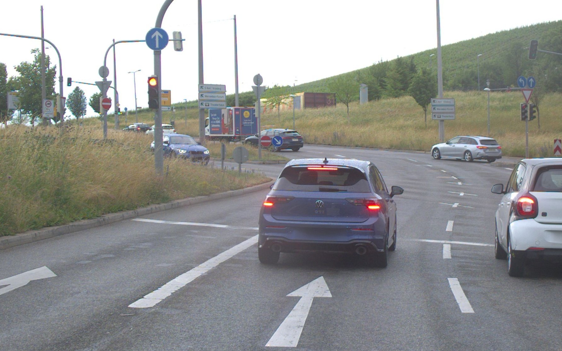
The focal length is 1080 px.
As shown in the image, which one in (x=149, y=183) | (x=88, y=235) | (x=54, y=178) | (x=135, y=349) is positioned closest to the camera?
(x=135, y=349)

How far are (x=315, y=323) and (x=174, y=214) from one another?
14.0 m

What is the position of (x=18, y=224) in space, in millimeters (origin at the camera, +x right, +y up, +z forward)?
(-4179, -770, 17248)

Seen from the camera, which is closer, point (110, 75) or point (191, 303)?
point (191, 303)

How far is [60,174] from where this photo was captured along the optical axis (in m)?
20.0

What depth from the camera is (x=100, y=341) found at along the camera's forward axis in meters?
8.77

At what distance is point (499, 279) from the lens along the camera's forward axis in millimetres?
13730

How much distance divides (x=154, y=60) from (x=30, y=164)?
28.3ft

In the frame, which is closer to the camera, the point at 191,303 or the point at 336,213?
the point at 191,303

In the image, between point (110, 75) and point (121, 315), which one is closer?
point (121, 315)

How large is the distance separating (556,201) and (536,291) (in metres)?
1.30

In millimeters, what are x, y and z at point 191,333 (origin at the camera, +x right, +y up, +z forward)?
(-769, -1341, 9273)

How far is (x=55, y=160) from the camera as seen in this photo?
66.1 ft

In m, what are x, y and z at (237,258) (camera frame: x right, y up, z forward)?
(-0.62, -1.17, 15.43)

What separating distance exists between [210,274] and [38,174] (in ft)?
22.0

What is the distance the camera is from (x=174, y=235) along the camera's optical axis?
61.6ft

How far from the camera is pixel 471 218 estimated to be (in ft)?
83.2

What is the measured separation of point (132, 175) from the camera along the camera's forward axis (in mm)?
23278

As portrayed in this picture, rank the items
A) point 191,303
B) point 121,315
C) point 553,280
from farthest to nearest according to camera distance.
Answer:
point 553,280 → point 191,303 → point 121,315

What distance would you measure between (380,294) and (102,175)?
37.9ft

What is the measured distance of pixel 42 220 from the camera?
1810cm

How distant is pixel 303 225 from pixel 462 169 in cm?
3677

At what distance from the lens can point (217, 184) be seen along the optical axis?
96.3 ft
